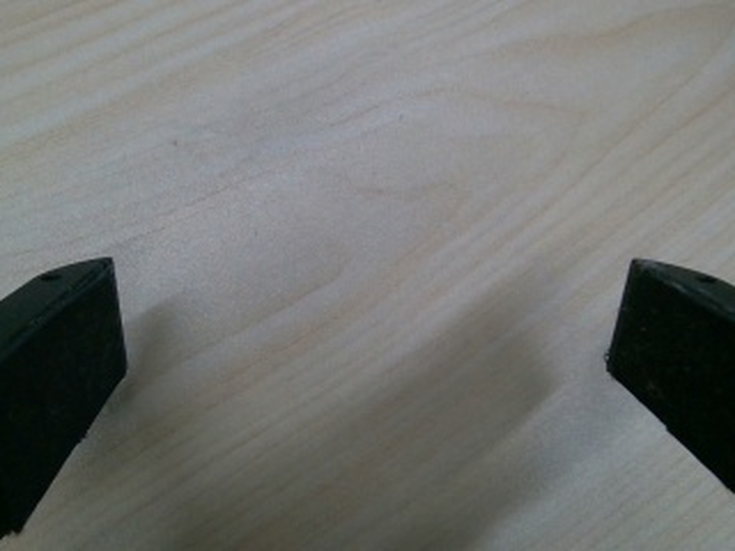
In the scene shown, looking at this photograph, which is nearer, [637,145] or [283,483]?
[283,483]

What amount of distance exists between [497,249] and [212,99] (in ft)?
0.24

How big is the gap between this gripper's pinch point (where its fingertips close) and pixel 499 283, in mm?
27

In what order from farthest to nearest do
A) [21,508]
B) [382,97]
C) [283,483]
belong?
[382,97] > [283,483] > [21,508]

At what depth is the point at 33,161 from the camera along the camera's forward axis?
4.06 inches

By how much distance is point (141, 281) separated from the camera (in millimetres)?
101

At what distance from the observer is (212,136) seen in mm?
110

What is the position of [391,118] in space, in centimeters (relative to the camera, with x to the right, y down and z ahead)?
(0.5, -3.7, 11.8)

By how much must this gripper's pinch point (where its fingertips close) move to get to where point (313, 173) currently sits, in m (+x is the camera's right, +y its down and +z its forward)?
(-0.014, -0.025, 0.000)

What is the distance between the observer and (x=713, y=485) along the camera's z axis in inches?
4.36

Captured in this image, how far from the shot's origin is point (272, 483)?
0.10 metres

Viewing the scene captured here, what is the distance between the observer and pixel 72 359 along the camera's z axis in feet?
0.22

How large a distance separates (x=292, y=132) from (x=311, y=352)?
5.0 cm

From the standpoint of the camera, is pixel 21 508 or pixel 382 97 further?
pixel 382 97

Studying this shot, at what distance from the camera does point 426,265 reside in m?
0.11

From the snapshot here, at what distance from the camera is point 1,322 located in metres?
0.06

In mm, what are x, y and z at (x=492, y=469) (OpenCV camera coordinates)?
(26, 40, 104)

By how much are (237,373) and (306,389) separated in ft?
0.05

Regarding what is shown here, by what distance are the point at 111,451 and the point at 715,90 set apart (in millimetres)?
166

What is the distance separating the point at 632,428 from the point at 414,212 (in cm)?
6.6

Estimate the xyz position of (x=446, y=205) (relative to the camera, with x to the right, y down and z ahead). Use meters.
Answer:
(0.018, -0.016, 0.115)

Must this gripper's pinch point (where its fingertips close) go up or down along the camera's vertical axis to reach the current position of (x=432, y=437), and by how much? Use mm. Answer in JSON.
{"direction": "down", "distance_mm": 31}

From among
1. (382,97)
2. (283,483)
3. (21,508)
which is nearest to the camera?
(21,508)

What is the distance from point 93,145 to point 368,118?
6.2cm

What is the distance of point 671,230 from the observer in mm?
122

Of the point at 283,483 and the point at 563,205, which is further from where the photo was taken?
the point at 563,205

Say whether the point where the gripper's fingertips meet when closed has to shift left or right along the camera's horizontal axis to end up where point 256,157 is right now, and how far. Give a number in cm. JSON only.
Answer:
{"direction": "left", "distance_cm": 2.7}
